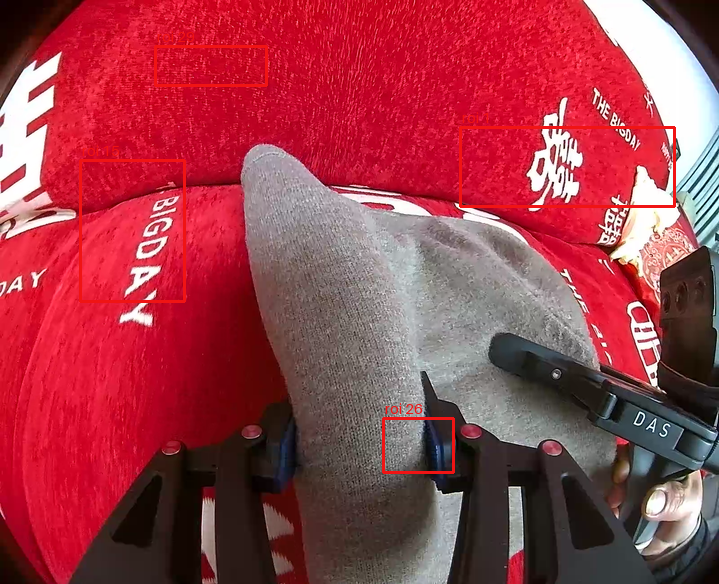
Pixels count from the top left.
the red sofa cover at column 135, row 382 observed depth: 14 cm
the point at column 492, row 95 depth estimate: 23 cm
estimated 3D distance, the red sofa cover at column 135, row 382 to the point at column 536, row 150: 52 cm
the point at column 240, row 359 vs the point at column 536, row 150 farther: The point at column 536, row 150
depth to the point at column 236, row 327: 18 cm
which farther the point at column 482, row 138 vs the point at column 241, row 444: The point at column 482, row 138
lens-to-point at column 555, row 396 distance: 13 cm
